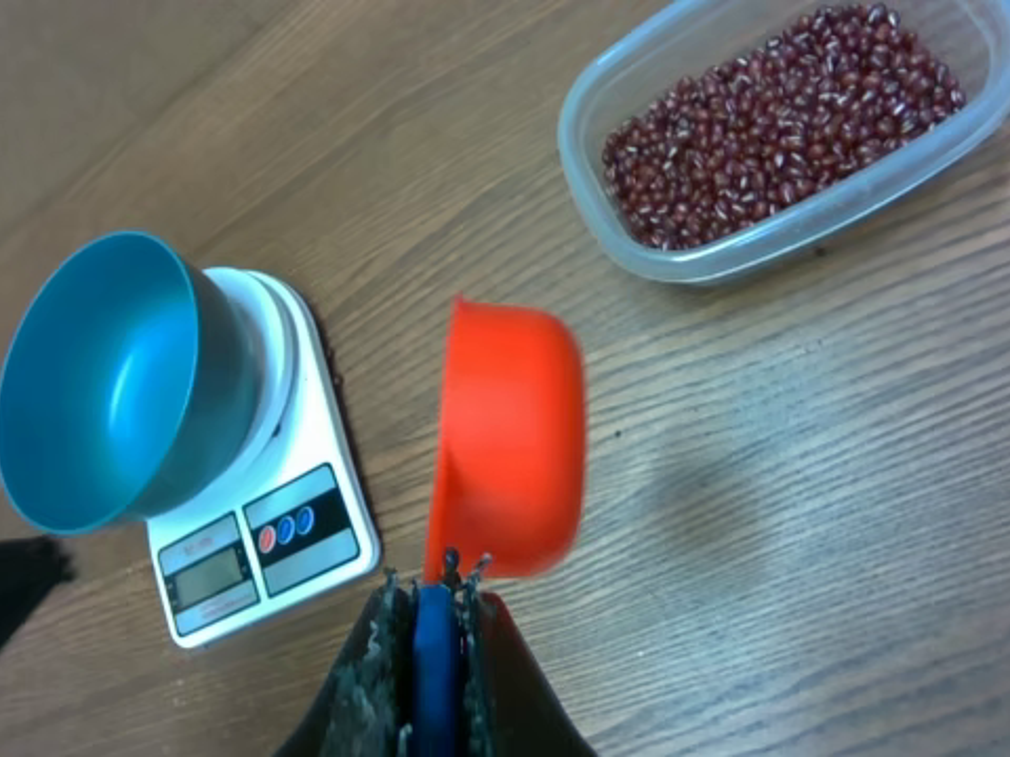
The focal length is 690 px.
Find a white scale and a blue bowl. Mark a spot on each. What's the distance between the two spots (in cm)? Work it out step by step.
White scale: at (268, 539), depth ≈ 38.9 cm
Blue bowl: at (133, 371), depth ≈ 44.0 cm
Gap in the image plane ≈ 14.0 cm
Depth gap = 44.0 - 38.9 = 5.1 cm
Total distance = √(gap in the image plane² + depth gap²) = √(14.0² + 5.1²) = 14.9 cm
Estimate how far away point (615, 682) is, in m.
0.304
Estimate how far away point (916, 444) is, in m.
0.273
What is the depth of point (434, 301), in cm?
40.0
